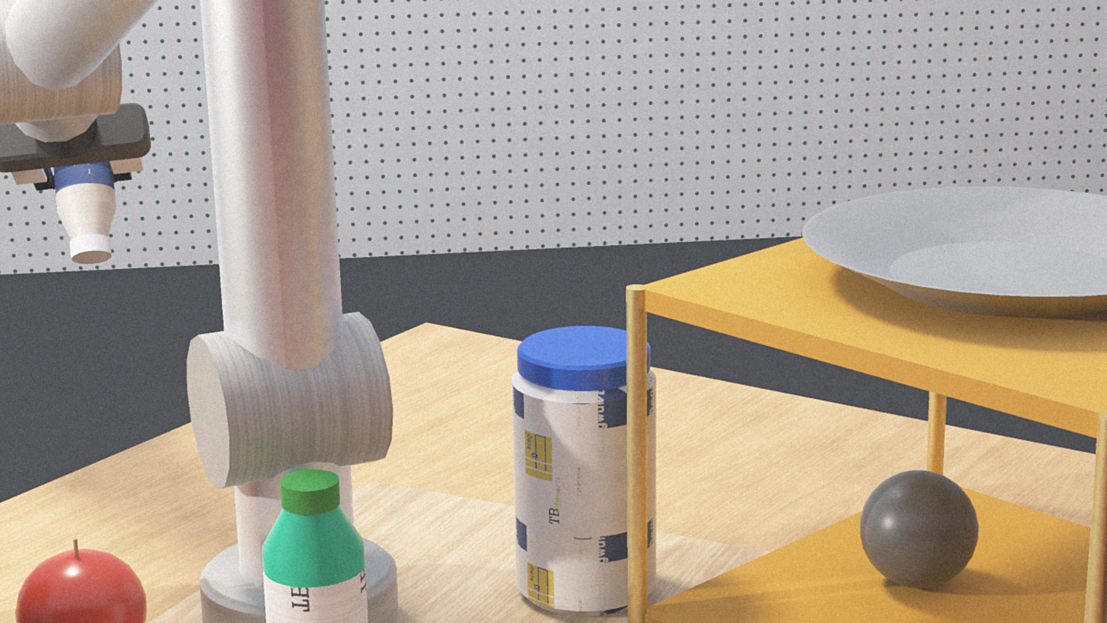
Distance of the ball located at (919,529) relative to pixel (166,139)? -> ~347.6 cm
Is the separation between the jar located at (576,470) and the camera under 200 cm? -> Yes
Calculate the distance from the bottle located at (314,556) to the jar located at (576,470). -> ~16.8 cm
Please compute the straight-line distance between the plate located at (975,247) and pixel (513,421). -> ~27.5 cm
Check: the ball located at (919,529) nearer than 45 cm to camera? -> No
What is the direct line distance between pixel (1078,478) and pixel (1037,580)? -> ~19.9 cm
